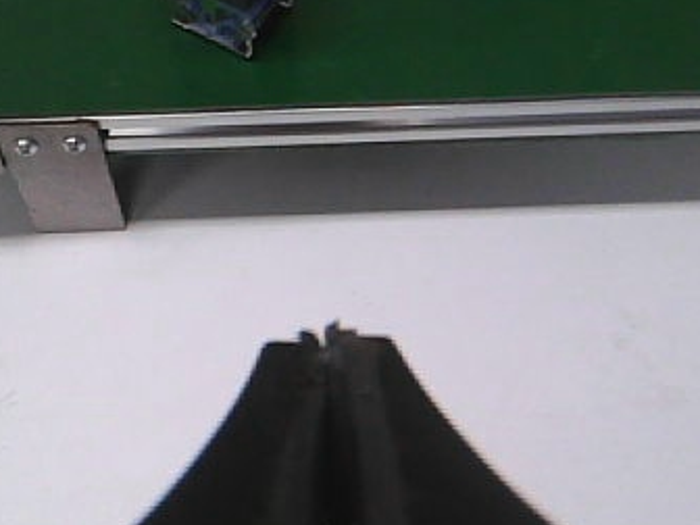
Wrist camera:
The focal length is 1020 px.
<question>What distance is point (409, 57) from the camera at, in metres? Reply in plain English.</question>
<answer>The range from the camera to point (409, 57) is 0.339 metres.</answer>
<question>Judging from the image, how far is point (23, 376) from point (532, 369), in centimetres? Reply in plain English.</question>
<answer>The vector from point (23, 376) to point (532, 369) has a length of 17.7 centimetres.</answer>
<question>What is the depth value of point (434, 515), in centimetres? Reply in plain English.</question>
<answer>The depth of point (434, 515) is 8.0 centimetres.</answer>
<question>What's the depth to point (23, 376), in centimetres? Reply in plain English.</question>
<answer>The estimated depth of point (23, 376) from the camera is 35.6 centimetres.</answer>
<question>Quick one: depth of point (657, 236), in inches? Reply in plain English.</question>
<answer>The camera is separated from point (657, 236) by 15.4 inches.</answer>
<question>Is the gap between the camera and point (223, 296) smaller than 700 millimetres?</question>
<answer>Yes</answer>
